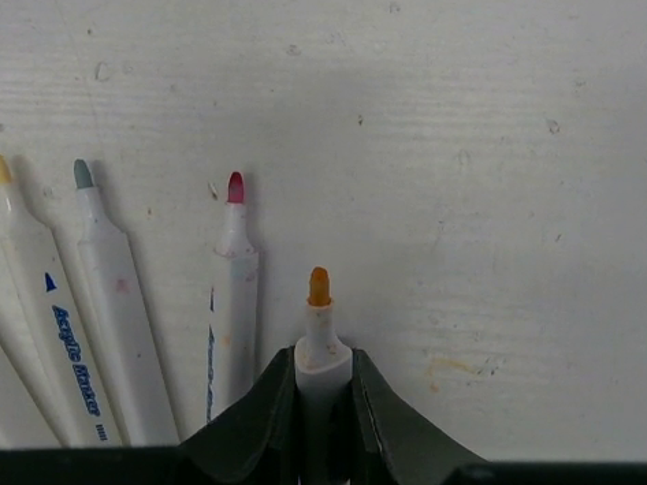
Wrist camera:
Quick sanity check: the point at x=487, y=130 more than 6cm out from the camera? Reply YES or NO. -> YES
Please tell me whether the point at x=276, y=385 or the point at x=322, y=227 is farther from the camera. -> the point at x=322, y=227
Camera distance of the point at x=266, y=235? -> 14.4cm
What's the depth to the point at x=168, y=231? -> 14.3cm
